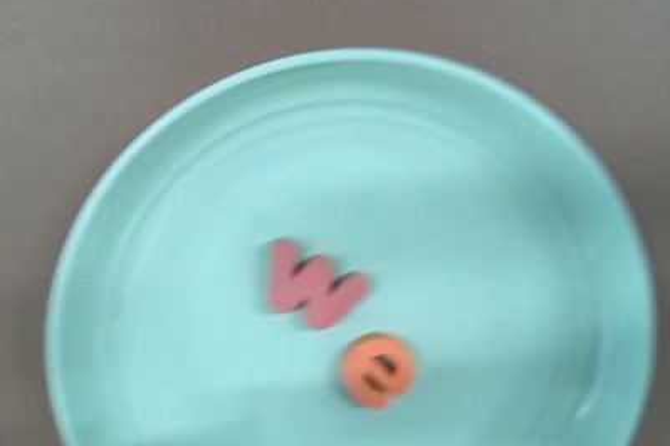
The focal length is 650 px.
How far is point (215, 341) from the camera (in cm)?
23.0
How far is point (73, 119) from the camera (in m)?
0.219
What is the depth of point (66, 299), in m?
0.205
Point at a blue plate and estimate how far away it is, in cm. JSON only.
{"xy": [410, 168], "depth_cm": 21.8}
